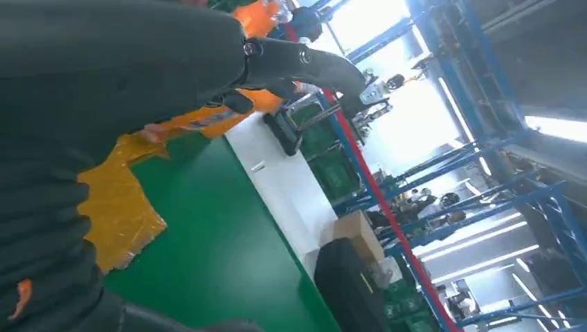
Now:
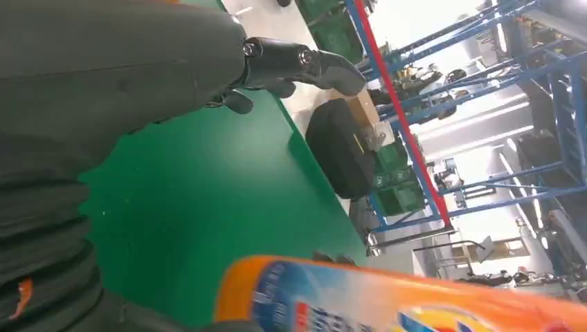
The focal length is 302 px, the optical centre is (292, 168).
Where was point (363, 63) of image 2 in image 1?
[360, 191]
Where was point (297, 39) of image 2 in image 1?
[302, 181]
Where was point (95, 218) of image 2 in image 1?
out of view
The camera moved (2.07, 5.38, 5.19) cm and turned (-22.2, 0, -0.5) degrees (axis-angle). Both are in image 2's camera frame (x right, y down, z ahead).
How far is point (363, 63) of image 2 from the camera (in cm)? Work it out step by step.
Match in image 1: (360, 191)
Lens distortion: small
With the camera's turn undone = (360, 191) rotated by (22.2, 0, 0.5) degrees = (364, 71)
Parallax in y = 71 - 63 = 8 px, too small to triangulate
Depth ≈ 235.3 cm
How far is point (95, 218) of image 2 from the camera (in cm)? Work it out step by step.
Match in image 1: out of view, so can't triangulate
Depth ≈ 28.8 cm
